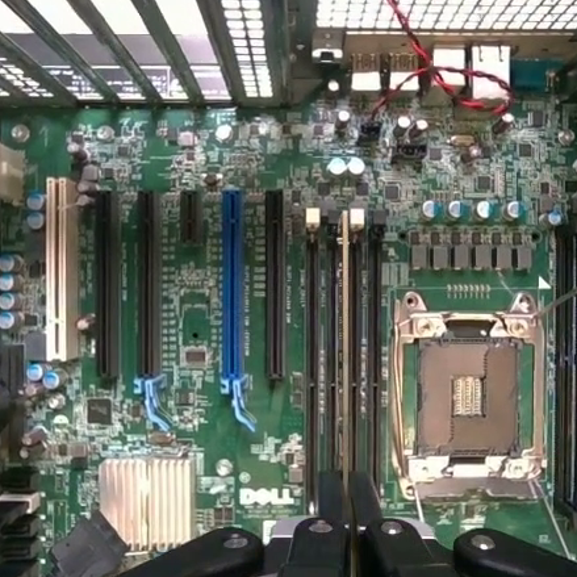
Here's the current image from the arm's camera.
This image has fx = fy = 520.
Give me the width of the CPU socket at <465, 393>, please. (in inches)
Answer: approximately 3.1 inches
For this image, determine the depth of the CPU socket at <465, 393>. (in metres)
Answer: approximately 0.259 metres
